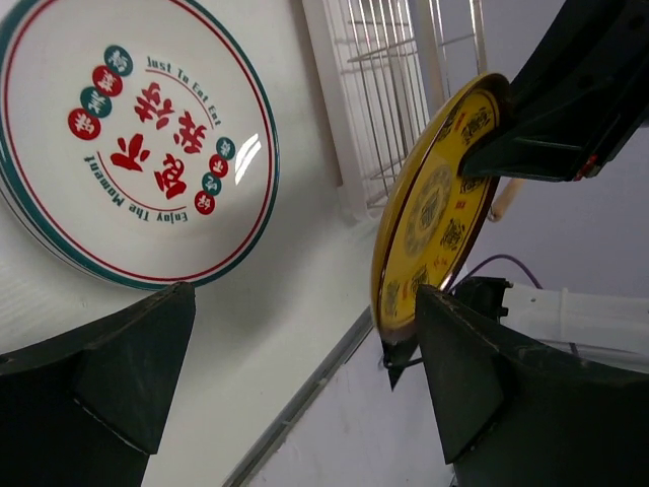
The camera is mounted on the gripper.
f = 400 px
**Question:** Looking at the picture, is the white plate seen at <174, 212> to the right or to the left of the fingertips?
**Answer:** left

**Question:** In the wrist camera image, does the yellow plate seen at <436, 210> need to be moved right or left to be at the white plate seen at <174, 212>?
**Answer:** left

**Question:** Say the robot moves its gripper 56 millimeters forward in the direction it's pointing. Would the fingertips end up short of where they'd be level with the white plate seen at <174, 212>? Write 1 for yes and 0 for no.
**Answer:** 1

